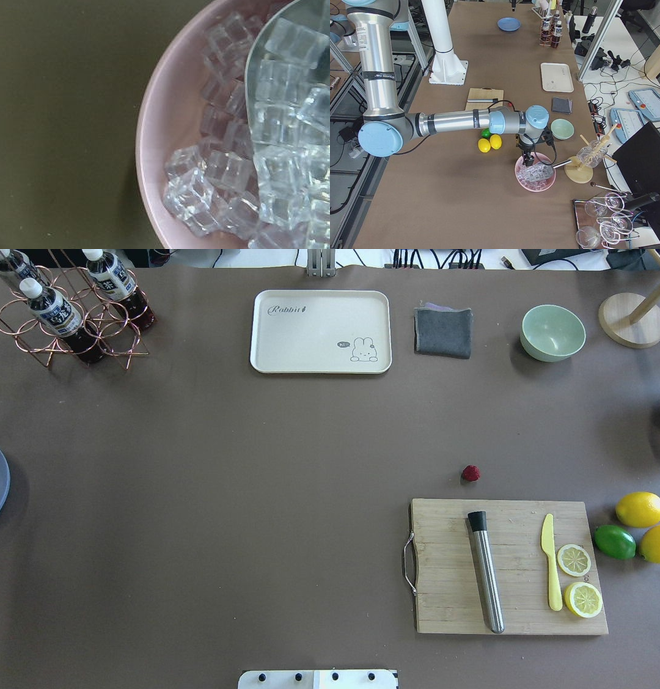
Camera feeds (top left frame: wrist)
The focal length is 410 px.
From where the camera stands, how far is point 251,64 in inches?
9.06

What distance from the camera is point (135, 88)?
326mm

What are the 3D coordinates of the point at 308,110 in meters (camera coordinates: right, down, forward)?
(0.083, -0.008, 0.236)

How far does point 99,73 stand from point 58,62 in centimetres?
3.4

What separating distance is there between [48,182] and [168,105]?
0.13 m

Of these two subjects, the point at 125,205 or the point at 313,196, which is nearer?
the point at 313,196

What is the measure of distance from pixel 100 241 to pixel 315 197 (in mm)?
178

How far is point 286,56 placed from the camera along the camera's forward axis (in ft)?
0.76

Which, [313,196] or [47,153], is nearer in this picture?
[313,196]

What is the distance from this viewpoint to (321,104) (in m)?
0.23

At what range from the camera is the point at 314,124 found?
0.775 ft

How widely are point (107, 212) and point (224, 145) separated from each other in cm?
11.5

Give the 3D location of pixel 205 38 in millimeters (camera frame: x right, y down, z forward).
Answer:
(25, -54, 256)

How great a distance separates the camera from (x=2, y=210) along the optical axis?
337 millimetres

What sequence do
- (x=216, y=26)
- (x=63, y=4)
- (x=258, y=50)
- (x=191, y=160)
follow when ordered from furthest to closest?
1. (x=63, y=4)
2. (x=191, y=160)
3. (x=216, y=26)
4. (x=258, y=50)

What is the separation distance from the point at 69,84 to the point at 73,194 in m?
0.09

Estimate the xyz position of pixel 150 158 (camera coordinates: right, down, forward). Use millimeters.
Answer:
(-9, 20, 248)

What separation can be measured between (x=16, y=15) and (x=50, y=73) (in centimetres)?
5.4

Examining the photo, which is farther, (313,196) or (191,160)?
(191,160)

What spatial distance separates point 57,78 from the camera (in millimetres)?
327

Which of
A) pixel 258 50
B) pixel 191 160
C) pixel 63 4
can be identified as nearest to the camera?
pixel 258 50

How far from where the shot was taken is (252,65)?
0.23m

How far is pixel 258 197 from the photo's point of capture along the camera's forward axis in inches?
10.52
